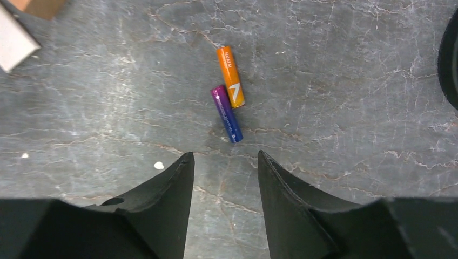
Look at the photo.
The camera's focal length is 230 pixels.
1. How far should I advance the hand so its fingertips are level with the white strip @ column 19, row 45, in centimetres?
5.8 cm
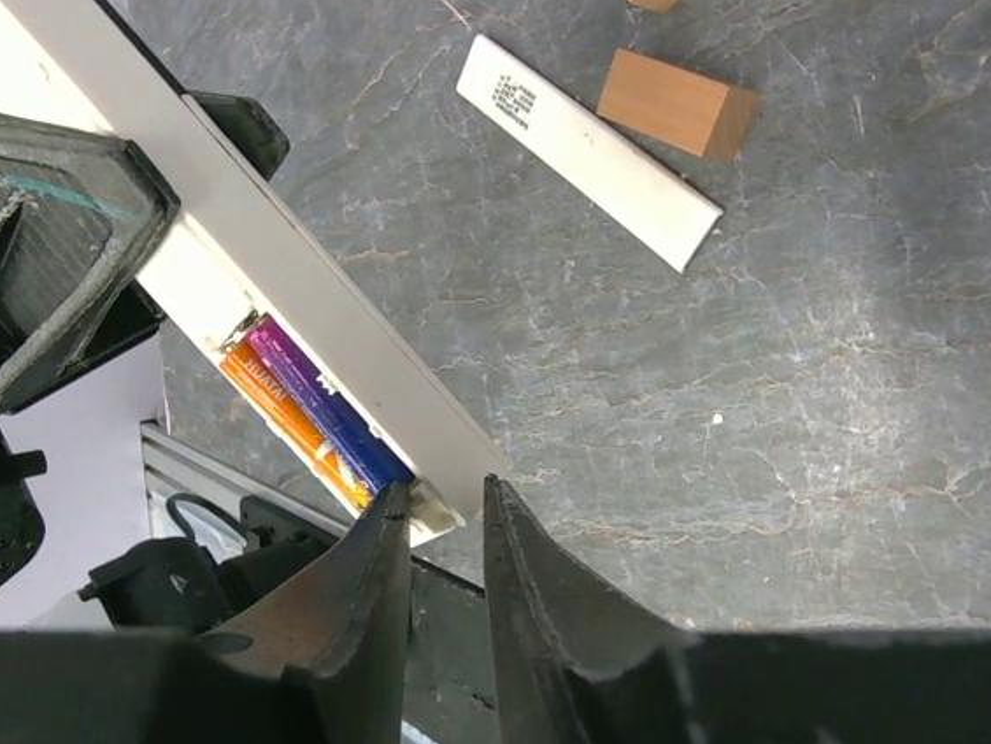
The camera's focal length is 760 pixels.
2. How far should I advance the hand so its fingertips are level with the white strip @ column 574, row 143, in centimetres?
21.5 cm
